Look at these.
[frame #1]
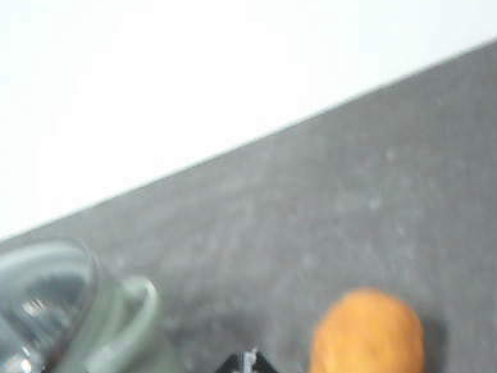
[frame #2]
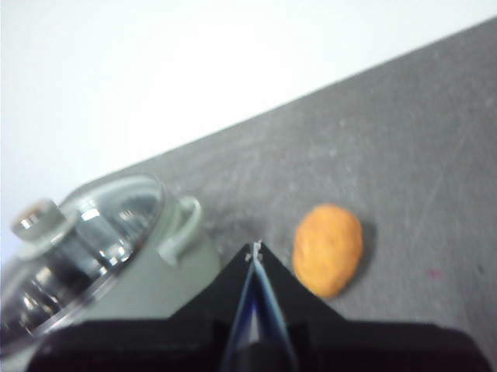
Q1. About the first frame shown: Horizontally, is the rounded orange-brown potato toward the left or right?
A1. Right.

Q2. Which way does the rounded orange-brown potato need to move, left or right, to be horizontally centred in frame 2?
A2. Left.

